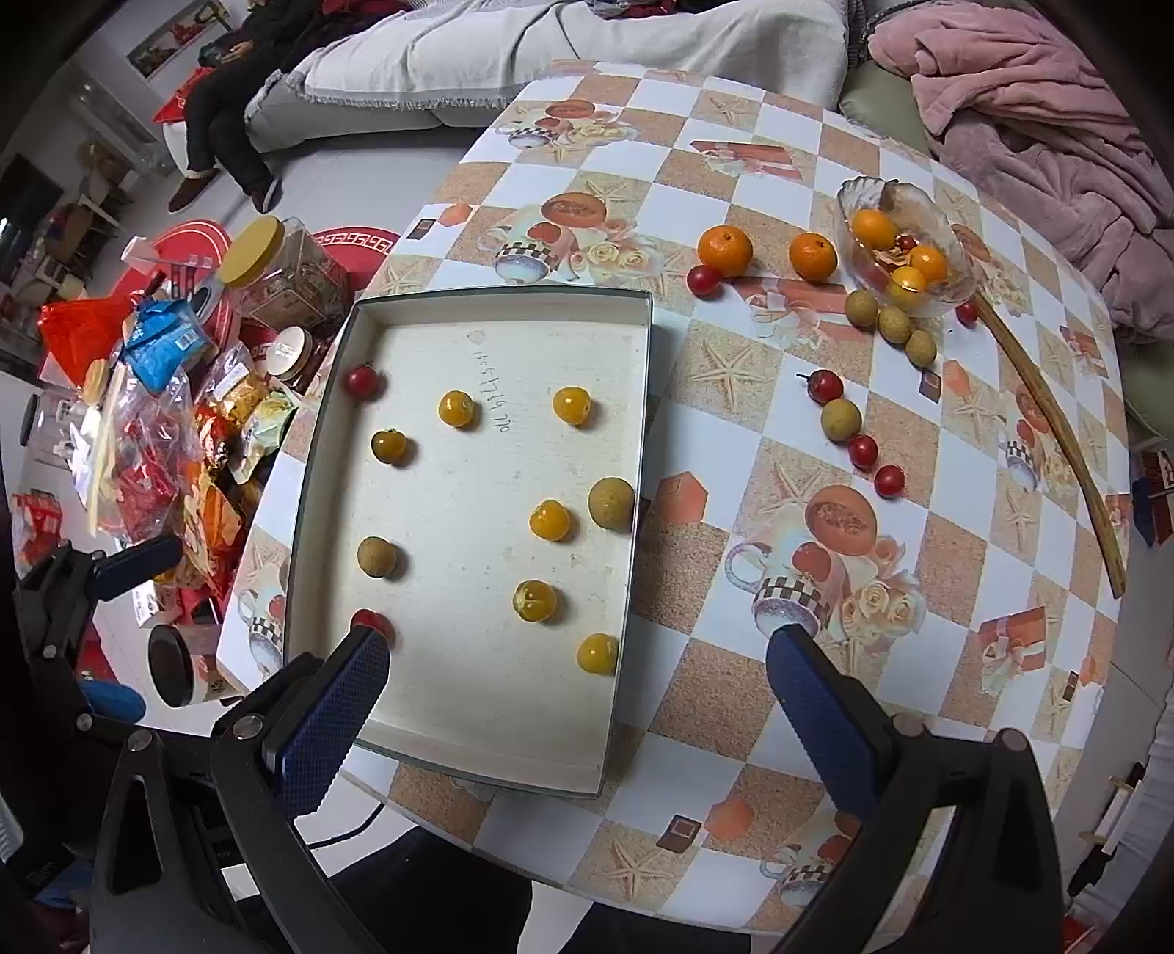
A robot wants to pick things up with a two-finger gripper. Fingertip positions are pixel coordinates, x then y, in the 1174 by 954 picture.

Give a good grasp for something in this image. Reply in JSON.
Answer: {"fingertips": [[540, 422], [609, 400]]}

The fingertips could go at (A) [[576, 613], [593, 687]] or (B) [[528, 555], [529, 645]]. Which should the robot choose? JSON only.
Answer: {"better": "B", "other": "misses"}

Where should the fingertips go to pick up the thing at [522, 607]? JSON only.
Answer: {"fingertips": [[529, 563], [544, 638]]}

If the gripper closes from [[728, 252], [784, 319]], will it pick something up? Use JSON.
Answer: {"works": false, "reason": "finger_hits_object"}

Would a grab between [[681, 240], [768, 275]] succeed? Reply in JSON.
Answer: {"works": true}

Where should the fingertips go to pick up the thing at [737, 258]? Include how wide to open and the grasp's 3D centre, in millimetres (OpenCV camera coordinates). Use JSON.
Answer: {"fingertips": [[693, 239], [740, 291]], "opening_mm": 55, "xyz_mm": [98, -165, 272]}

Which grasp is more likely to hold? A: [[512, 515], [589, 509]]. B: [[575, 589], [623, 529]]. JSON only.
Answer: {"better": "A", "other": "misses"}

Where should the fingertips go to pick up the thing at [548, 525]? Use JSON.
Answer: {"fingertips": [[528, 552], [575, 492]]}

